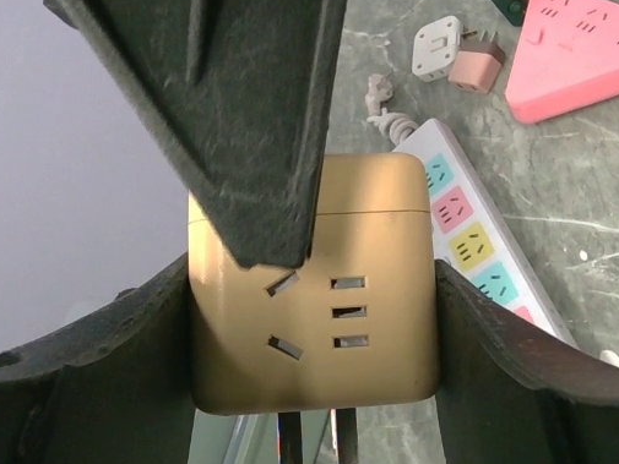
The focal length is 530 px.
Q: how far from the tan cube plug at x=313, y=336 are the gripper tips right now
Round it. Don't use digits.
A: Three centimetres
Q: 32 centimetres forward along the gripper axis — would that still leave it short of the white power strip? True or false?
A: False
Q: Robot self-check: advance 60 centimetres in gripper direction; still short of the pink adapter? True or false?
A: False
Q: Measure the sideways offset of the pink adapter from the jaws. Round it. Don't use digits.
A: Twenty centimetres right
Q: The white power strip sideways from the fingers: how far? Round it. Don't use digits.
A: Eleven centimetres right
